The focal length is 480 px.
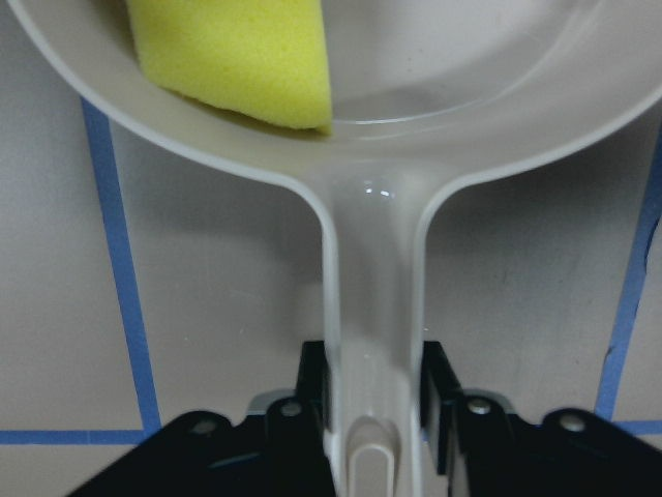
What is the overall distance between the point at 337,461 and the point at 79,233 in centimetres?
15.0

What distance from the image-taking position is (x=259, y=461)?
83 millimetres

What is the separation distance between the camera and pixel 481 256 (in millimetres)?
221

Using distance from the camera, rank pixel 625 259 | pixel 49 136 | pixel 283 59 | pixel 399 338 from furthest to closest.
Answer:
pixel 625 259 → pixel 49 136 → pixel 283 59 → pixel 399 338

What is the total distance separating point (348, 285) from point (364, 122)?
0.07 meters

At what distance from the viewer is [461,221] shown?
0.21 meters

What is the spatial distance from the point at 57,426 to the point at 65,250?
10.2cm

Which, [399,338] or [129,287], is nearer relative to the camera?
[399,338]

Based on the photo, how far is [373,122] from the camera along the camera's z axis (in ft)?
0.63

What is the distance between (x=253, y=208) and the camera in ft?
0.69

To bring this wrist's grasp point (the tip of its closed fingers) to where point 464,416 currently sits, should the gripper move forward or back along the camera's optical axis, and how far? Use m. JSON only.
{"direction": "back", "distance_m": 0.052}

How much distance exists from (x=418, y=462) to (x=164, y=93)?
0.488 feet

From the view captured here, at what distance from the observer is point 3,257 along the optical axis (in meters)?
0.22

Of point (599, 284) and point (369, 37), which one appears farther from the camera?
point (599, 284)

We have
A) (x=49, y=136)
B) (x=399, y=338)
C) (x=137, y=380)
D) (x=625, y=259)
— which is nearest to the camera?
(x=399, y=338)

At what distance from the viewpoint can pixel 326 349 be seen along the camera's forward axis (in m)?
0.15

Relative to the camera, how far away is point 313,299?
22.8cm

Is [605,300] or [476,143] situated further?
[605,300]

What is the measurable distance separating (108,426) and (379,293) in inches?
7.23

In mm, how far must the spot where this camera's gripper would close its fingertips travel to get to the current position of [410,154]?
71

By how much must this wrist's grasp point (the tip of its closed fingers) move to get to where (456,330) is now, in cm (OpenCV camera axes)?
(4.6, 0.2, 7.5)

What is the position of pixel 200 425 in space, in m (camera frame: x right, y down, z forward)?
(-0.029, 0.037, 0.102)

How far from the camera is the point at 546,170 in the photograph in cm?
20.7

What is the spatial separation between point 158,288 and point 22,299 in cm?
6.5

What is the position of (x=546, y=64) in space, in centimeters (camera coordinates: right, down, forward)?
(7.8, -6.9, 18.2)

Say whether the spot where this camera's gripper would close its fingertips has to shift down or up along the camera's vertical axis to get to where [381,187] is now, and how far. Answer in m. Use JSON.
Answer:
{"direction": "up", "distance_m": 0.057}

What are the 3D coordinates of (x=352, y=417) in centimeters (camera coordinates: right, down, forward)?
(0.4, 5.5, 15.7)
